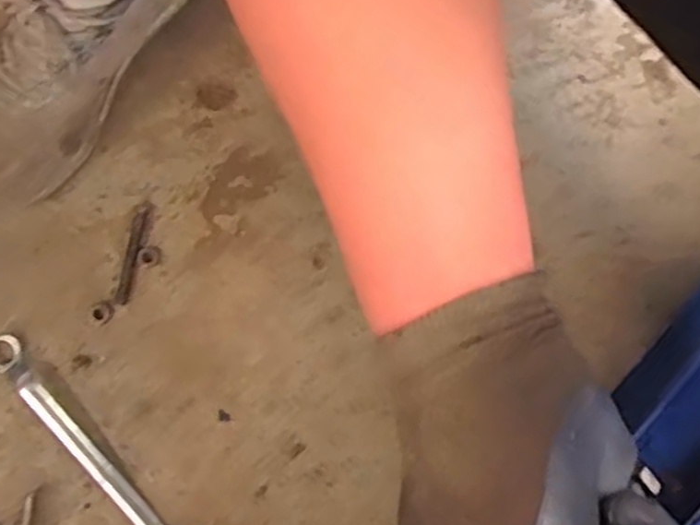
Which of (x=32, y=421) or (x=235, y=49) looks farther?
(x=235, y=49)

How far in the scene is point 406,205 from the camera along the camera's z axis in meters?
0.263

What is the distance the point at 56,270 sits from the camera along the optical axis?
59.8cm

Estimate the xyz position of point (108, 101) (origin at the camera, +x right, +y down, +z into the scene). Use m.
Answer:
(-0.201, -0.134, 0.582)

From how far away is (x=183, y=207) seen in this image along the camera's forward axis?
616 mm

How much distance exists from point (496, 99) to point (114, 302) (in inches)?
16.03

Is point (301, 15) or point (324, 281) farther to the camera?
point (324, 281)

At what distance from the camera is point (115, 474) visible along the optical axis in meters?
0.578

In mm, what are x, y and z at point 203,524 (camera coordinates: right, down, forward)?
(-118, 208, 584)

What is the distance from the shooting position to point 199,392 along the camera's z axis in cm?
59.8

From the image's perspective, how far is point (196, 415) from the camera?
0.595 metres

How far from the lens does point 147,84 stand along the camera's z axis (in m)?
0.622

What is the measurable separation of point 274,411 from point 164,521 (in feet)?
0.399

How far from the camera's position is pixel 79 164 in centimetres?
59.2

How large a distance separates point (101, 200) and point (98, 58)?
12.7 centimetres

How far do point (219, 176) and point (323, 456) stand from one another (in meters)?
0.249

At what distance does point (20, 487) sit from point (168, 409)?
133mm

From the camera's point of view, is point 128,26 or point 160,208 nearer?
point 128,26

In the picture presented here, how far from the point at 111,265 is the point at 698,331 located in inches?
16.92

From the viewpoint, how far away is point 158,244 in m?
0.607

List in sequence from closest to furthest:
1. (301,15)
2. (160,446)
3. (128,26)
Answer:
(301,15), (128,26), (160,446)

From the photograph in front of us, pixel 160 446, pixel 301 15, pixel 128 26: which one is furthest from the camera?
pixel 160 446

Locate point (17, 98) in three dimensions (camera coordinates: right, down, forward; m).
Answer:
(-0.259, -0.128, 0.536)
